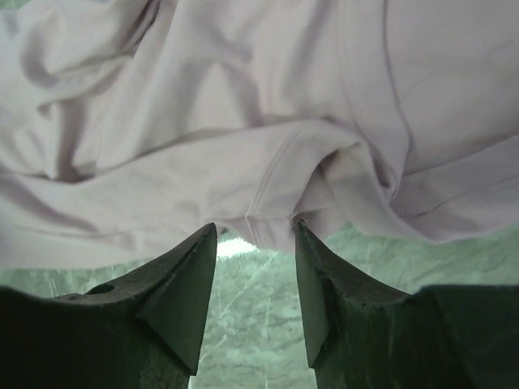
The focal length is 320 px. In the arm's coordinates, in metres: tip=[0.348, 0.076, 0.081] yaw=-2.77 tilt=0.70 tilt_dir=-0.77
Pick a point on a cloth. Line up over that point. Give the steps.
Cloth: at (159, 119)
Going straight down, the gripper lands at: (283, 205)
Offset right in the picture ≈ -0.090 m
Offset up in the picture ≈ 0.050 m
Picture right, in the arm's axes = (cos(yaw), sin(yaw)) = (cos(-2.77), sin(-2.77)) = (-0.932, -0.363)
Picture up, in the arm's axes = (-sin(yaw), cos(yaw)) = (0.363, -0.932)
Move = offset right * picture right + offset up * picture up = -0.090 * (-0.932, -0.363) + 0.050 * (0.363, -0.932) = (0.102, -0.014) m
New position = tip + move = (0.348, 0.076) + (0.102, -0.014) = (0.450, 0.062) m
Length of the move = sqrt(0.102^2 + (-0.014)^2) = 0.103 m
Lined up before moving (within 0.02 m)? 0.103 >= 0.02, so no
